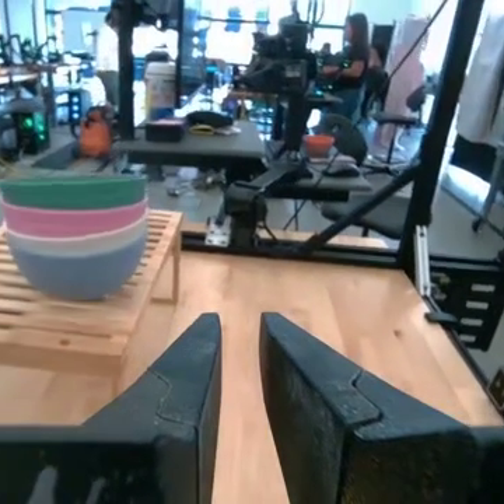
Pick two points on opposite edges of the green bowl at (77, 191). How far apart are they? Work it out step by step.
Real span: about 13.2 cm
Edges: (2, 192), (144, 192)
Span in the image = 144 - 2 = 142 px
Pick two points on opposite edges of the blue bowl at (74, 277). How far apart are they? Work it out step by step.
Real span: about 11.5 cm
Edges: (21, 272), (137, 265)
Span in the image = sqrt((137 - 21)^2 + (272 - 265)^2) = 116 px
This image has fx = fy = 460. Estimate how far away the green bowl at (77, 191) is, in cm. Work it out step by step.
Distance = focal length * real span / span in the image = 460 * 13.2 / 142 = 42.8 cm
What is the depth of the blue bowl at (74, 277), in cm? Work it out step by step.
Distance = focal length * real span / span in the image = 460 * 11.5 / 116 = 45.6 cm
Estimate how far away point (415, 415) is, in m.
0.06
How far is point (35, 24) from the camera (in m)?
4.87
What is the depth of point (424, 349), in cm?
73.2
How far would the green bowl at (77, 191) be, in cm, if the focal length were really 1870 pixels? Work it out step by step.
Distance = focal length * real span / span in the image = 1870 * 13.2 / 142 = 173.8 cm
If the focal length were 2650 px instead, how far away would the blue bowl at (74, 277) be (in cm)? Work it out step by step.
Distance = focal length * real span / span in the image = 2650 * 11.5 / 116 = 262.7 cm
